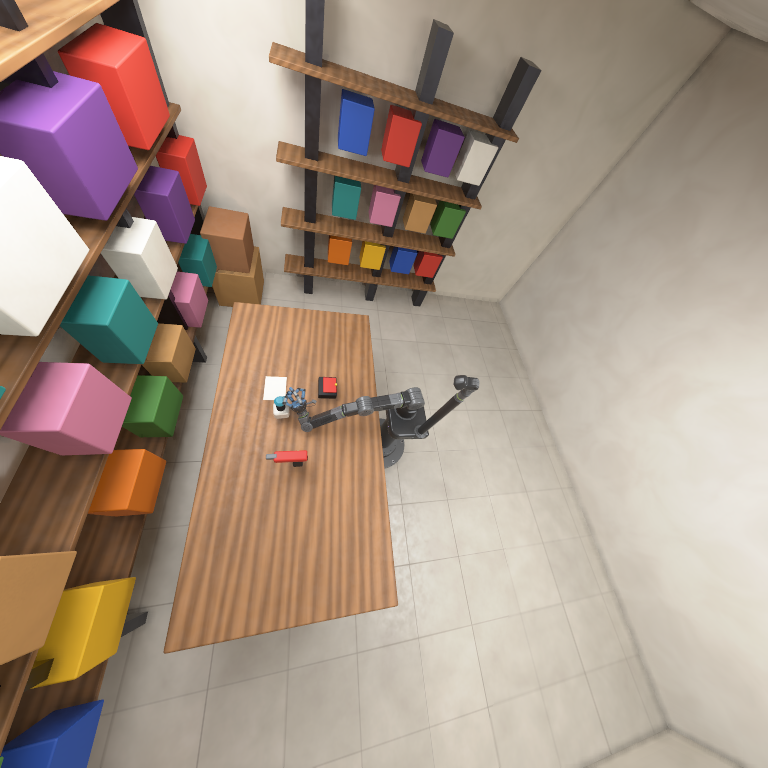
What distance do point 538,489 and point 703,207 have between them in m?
2.640

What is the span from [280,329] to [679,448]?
3.172 meters

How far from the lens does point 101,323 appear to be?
1.156 m

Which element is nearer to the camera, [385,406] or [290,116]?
[385,406]

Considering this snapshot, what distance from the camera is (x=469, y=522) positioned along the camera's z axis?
246.9 centimetres

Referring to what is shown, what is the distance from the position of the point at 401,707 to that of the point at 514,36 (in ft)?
14.889

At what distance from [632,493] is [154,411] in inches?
145.26

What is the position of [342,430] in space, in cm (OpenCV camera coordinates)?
(-26.7, 29.9, 174.3)

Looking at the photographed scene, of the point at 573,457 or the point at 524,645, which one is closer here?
the point at 524,645

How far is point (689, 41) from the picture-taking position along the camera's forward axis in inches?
76.10

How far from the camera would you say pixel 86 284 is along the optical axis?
122.0 cm

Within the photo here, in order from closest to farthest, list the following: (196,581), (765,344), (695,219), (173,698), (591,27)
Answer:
(196,581)
(173,698)
(765,344)
(591,27)
(695,219)

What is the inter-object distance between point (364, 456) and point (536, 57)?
3.029m

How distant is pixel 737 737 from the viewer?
1781 mm

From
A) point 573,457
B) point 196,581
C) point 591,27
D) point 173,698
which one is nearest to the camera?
point 196,581

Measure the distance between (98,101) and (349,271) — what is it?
84.41 inches

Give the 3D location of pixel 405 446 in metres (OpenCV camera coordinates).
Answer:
(0.211, 0.612, 2.657)

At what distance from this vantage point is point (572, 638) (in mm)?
2237

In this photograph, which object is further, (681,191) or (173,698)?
(681,191)

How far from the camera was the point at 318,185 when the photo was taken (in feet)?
8.179

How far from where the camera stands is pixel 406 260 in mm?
2954

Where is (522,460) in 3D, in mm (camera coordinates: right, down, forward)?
(1492, 824, 2924)

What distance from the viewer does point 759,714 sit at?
1.699 metres
